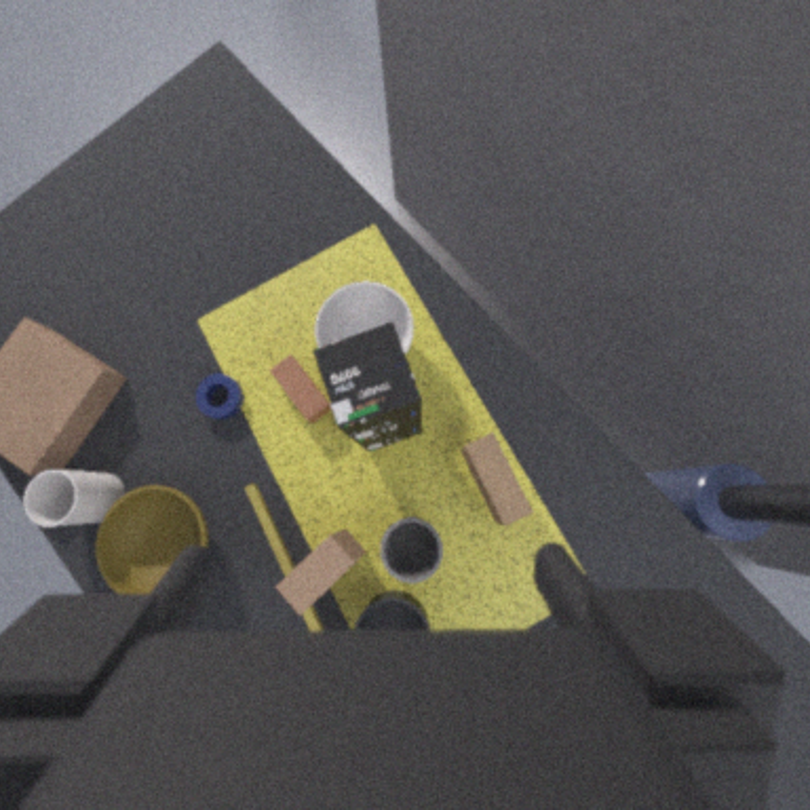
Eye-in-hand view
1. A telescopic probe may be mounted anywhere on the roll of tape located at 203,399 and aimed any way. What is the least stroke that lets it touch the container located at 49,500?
5.7 in
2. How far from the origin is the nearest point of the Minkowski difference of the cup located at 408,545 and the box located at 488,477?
2.7 in
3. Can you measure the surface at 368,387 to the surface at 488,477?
8.4 in
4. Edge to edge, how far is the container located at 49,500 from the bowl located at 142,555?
0.5 in
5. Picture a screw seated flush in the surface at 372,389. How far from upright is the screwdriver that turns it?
0 degrees
